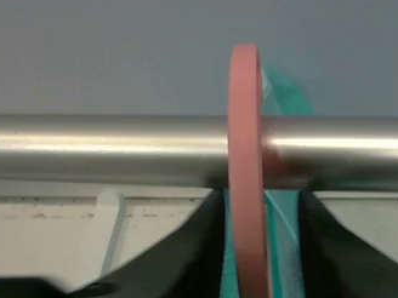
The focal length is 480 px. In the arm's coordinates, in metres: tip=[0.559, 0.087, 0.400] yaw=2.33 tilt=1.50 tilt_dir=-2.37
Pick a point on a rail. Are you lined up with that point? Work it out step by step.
Rail: at (52, 147)
Where the gripper would land if it went straight down: (262, 189)
Offset right in the image ≈ -0.052 m
Offset up in the image ≈ -0.003 m
Image right, in the arm's axes = (cos(yaw), sin(yaw)) = (cos(2.33), sin(2.33)) = (-0.688, 0.725)
Image up, in the arm's axes = (-sin(yaw), cos(yaw)) = (-0.725, -0.688)
Move = offset right * image right + offset up * image up = -0.052 * (-0.688, 0.725) + (-0.003) * (-0.725, -0.688) = (0.038, -0.036) m
Goal = tip + move = (0.559, 0.087) + (0.038, -0.036) = (0.597, 0.051) m
Distance to move = sqrt(0.038^2 + (-0.036)^2) = 0.052 m
Lined up (within 0.02 m)? 0.052 >= 0.02, so no
